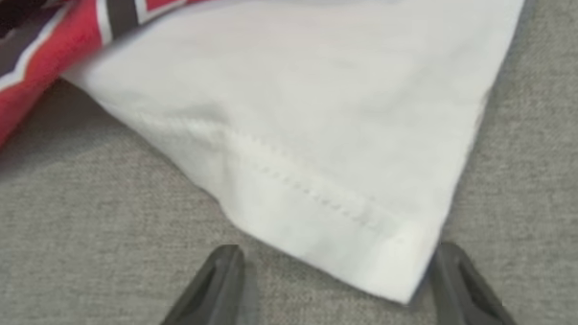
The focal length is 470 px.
### Report the point-to-point distance between the spot at column 274, row 161 and the spot at column 321, row 234. (Unit: millimeters)
18mm

### How far off is the spot at column 558, row 289 from whoever took this picture in millimeters?
83mm

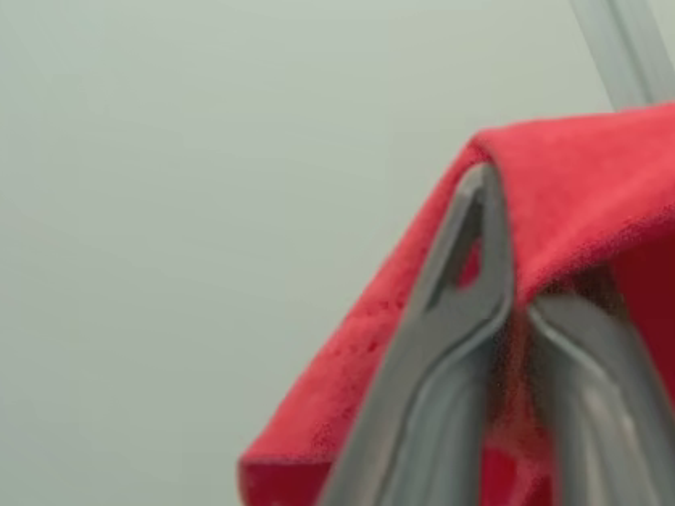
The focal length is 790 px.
### Report the point-to-point distance between the spot at column 231, row 33 and the spot at column 227, row 178. (Unit: millimeters)
124mm

### How far off is the spot at column 227, row 178 from whoever took this picture in millimeters?
683mm

